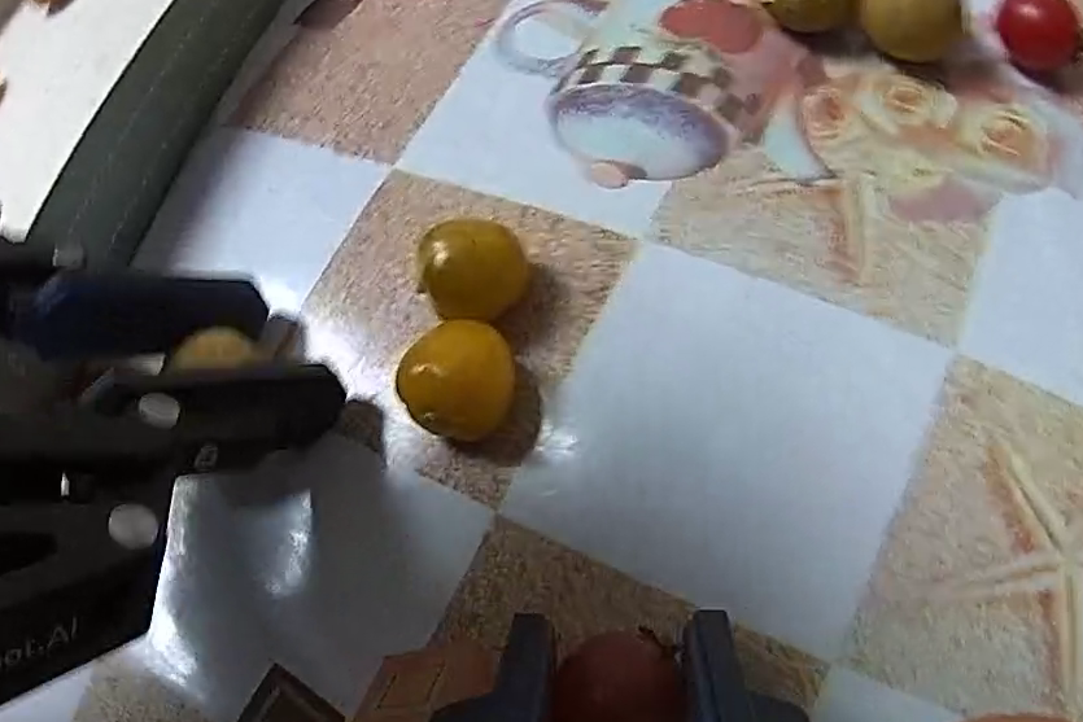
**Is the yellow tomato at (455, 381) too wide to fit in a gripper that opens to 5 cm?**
nope

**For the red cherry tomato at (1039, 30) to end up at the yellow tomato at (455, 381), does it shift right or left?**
left

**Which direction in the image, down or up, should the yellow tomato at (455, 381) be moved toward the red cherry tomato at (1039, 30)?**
up

